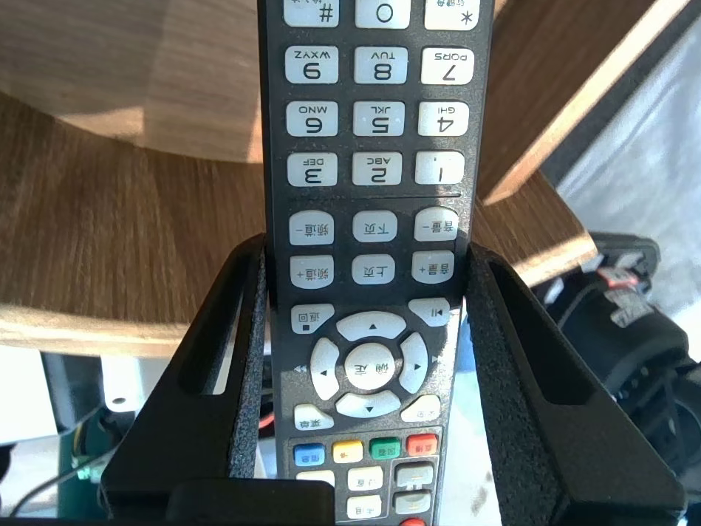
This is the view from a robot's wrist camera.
- camera-nearest of pixel <436, 444> and pixel <207, 410>: pixel <207, 410>
- measured depth of pixel <273, 69>: 4in
- pixel <74, 165> depth from viewpoint: 8in
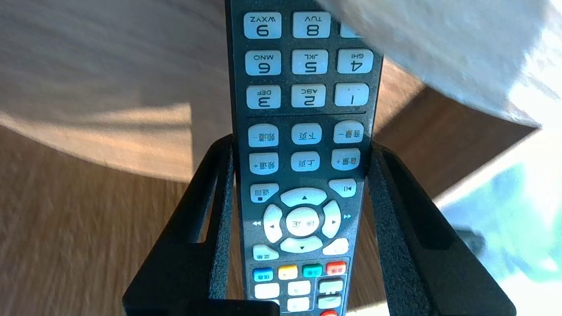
- camera-nearest of pixel <33, 78> and pixel <413, 243>: pixel <413, 243>
- measured depth of pixel <112, 220>: 7in
- pixel <295, 36> depth from viewpoint: 4in
